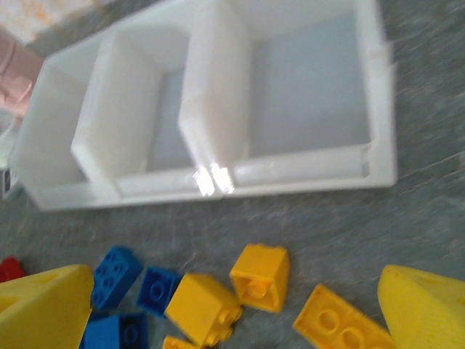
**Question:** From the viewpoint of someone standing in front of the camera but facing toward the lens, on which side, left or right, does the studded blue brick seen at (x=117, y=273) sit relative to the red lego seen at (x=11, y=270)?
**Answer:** Left

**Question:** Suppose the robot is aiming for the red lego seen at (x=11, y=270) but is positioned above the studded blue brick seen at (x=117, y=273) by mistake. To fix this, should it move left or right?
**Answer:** Left

